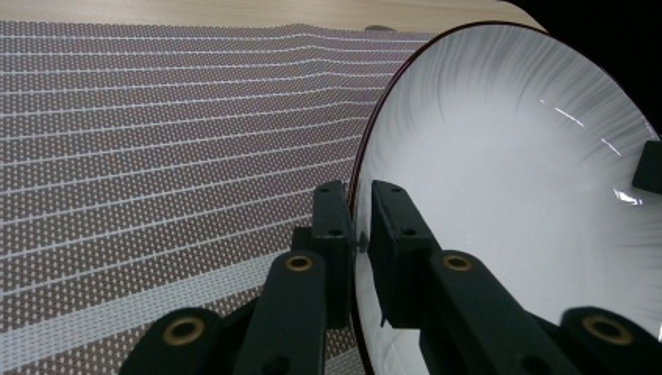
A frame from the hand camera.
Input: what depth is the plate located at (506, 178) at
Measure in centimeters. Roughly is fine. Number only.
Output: 19
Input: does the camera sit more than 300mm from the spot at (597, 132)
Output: no
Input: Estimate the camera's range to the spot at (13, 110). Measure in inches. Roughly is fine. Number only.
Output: 6
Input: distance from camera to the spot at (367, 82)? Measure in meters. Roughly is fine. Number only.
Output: 0.23
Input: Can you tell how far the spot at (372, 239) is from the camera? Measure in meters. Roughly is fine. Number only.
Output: 0.09
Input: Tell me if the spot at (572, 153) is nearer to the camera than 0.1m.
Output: no
